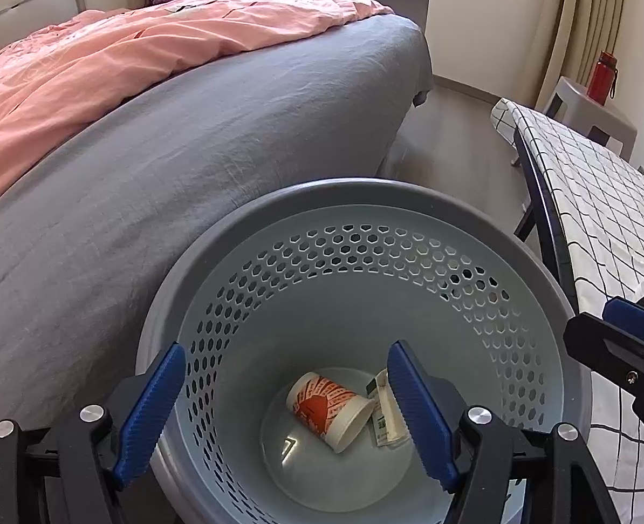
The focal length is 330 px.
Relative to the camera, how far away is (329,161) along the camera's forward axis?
388mm

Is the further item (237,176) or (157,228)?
(237,176)

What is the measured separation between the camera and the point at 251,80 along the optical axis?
33.4cm

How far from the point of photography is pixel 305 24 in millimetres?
475

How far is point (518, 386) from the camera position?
0.205 m

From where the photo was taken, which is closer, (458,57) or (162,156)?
(162,156)

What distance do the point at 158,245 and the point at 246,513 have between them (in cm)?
17.0

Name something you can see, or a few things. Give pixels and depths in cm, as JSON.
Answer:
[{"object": "grey perforated bin", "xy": [488, 246], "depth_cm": 22.8}, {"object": "small green-and-white carton", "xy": [384, 413], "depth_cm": 34.3}, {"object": "red-and-white paper cup", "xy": [330, 411], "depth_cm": 31.1}]

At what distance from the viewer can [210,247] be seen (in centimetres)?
18.9

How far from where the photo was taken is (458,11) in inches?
52.64

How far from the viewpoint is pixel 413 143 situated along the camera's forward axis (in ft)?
4.128

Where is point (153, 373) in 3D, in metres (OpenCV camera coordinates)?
(-0.050, 0.034, 0.087)

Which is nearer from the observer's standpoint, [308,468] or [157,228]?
[157,228]

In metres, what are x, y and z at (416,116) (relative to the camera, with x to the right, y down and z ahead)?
(0.462, -0.686, 1.427)

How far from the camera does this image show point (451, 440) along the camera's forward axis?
0.224 feet

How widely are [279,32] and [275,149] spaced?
29.1cm

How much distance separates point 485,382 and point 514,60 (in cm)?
194.0

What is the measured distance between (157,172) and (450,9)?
194.8 centimetres
